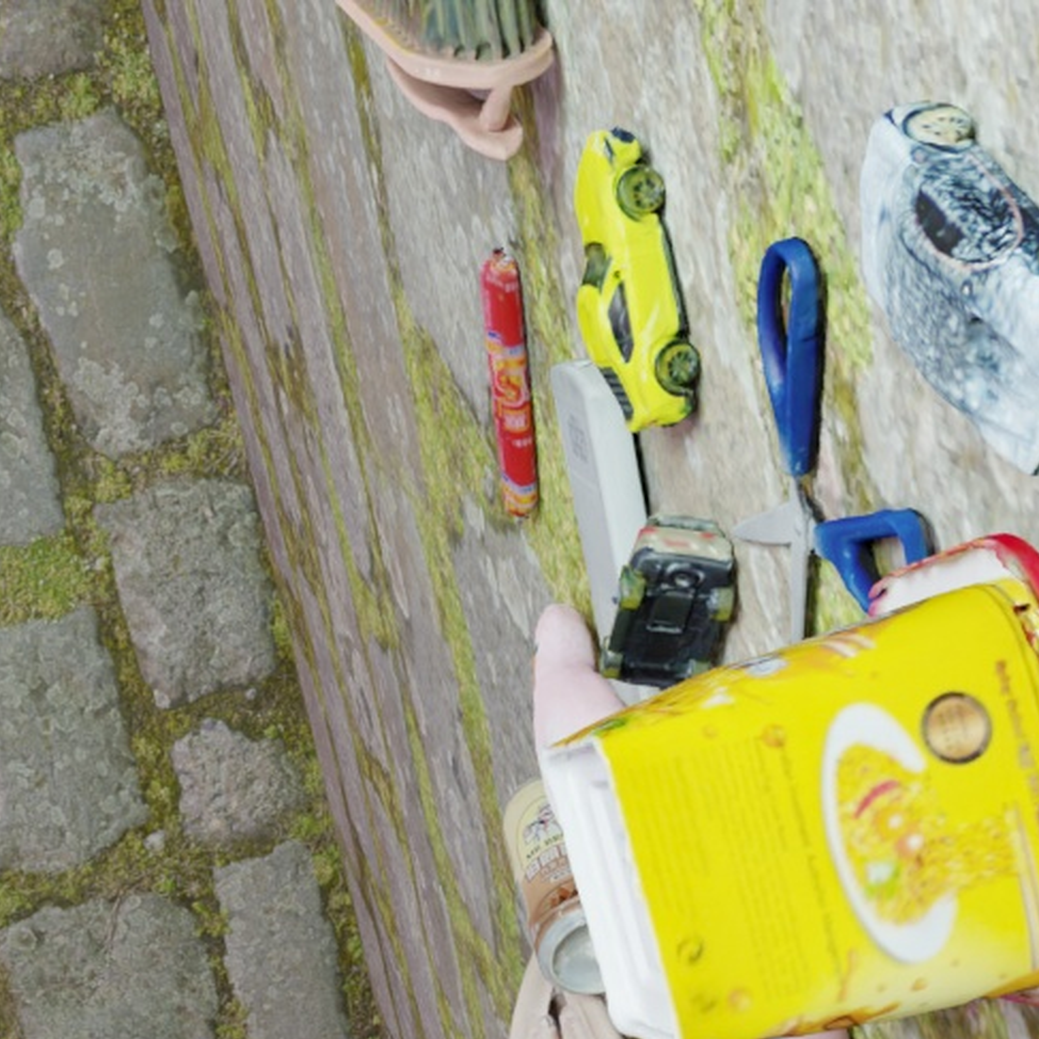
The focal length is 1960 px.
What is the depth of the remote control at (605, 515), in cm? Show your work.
Edges: (559, 362), (609, 636)
Actual span across the line of sight: about 11.6 cm
Span in pixels = sqrt((609 - 559)^2 + (636 - 362)^2) = 279 px
Distance from the camera = focal length * actual span / span in pixels = 1960 * 11.6 / 279 = 81.5 cm
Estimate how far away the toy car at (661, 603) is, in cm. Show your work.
Edges: (662, 517), (662, 690)
Actual span across the line of sight: about 6.5 cm
Span in pixels = 690 - 517 = 173 px
Distance from the camera = focal length * actual span / span in pixels = 1960 * 6.5 / 173 = 73.6 cm
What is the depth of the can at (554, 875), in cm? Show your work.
Edges: (522, 786), (576, 993)
Actual span across the line of sight: about 10.8 cm
Span in pixels = sqrt((576 - 522)^2 + (993 - 786)^2) = 214 px
Distance from the camera = focal length * actual span / span in pixels = 1960 * 10.8 / 214 = 98.9 cm
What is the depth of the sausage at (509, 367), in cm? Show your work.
Edges: (497, 248), (523, 518)
Actual span across the line of sight: about 13.1 cm
Span in pixels = sqrt((523 - 497)^2 + (518 - 248)^2) = 271 px
Distance from the camera = focal length * actual span / span in pixels = 1960 * 13.1 / 271 = 94.7 cm
